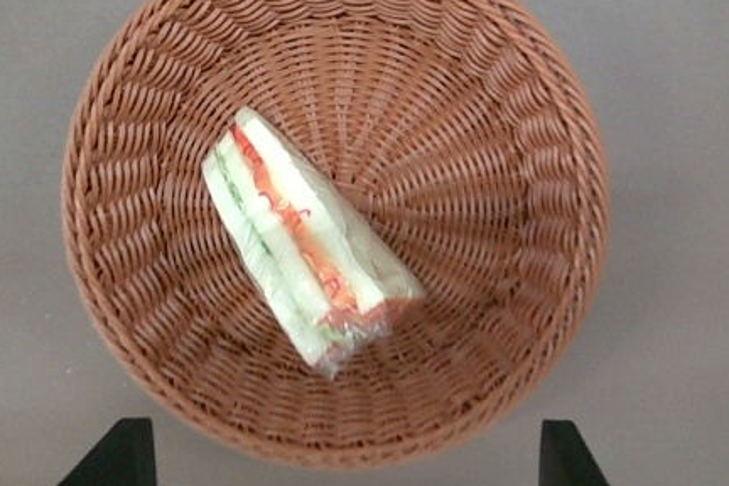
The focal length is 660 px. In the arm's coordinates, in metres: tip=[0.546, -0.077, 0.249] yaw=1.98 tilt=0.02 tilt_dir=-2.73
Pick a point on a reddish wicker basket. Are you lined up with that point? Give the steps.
Reddish wicker basket: pixel (399, 66)
Where the gripper would land: (371, 299)
Offset right in the image: about 0.013 m
Offset up in the image: about 0.106 m
Image right, in the arm's axes = (cos(yaw), sin(yaw)) = (cos(1.98), sin(1.98)) = (-0.398, 0.917)
Image up, in the arm's axes = (-sin(yaw), cos(yaw)) = (-0.917, -0.398)
Move = offset right * image right + offset up * image up = 0.013 * (-0.398, 0.917) + 0.106 * (-0.917, -0.398) = (-0.102, -0.030) m
New position = tip + move = (0.546, -0.077) + (-0.102, -0.030) = (0.444, -0.107) m
Distance to move = sqrt((-0.102)^2 + (-0.030)^2) = 0.106 m
Lined up (within 0.02 m)? 0.106 >= 0.02, so no
